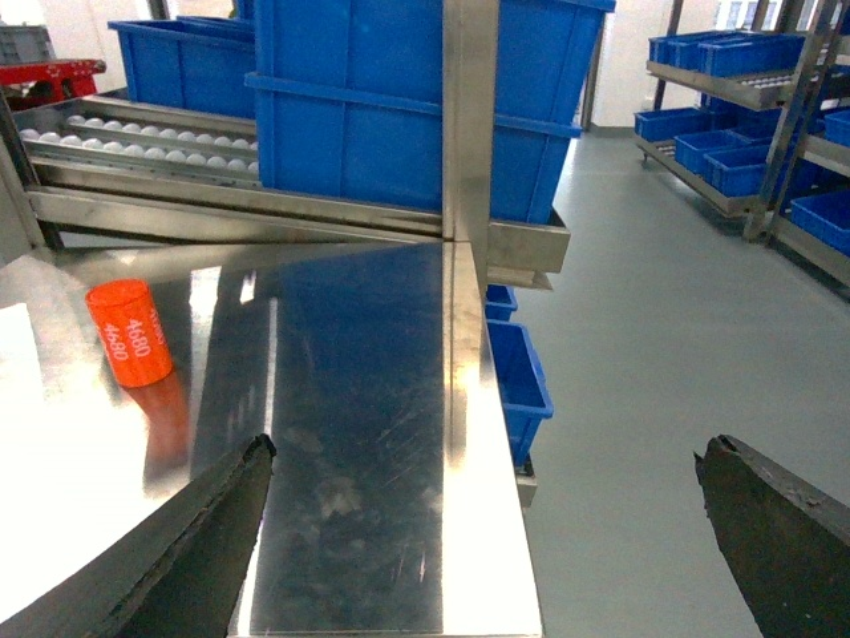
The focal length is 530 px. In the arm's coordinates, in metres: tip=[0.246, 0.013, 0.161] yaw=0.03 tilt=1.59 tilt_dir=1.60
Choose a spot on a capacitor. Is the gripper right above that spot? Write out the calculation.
Capacitor: at (129, 332)
Spot straight below the gripper: below the image
Error right in the image ≈ -0.263 m
Error up in the image ≈ 0.296 m
Image right, in the arm's axes = (cos(yaw), sin(yaw)) = (cos(0.03), sin(0.03)) = (1.000, 0.030)
Image up, in the arm's axes = (-sin(yaw), cos(yaw)) = (-0.030, 1.000)
Move = error right * image right + error up * image up = -0.263 * (1.000, 0.030) + 0.296 * (-0.030, 1.000) = (-0.272, 0.288) m
Target = tip + move = (0.246, 0.013) + (-0.272, 0.288) = (-0.026, 0.301) m
Length of the move = sqrt((-0.272)^2 + 0.288^2) = 0.396 m
Lined up (within 0.02 m)? 0.396 >= 0.02, so no
